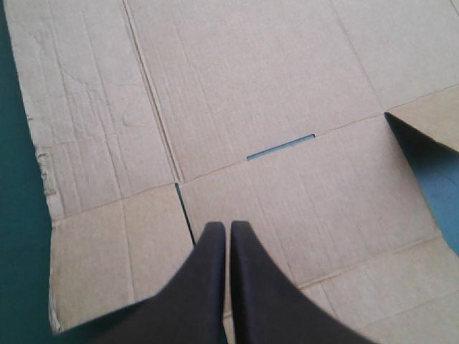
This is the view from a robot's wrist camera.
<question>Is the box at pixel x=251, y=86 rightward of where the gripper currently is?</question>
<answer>yep</answer>
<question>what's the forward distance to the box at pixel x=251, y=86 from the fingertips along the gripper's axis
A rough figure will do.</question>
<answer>7in</answer>
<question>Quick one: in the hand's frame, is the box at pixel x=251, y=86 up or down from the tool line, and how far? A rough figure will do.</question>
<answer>1in up</answer>
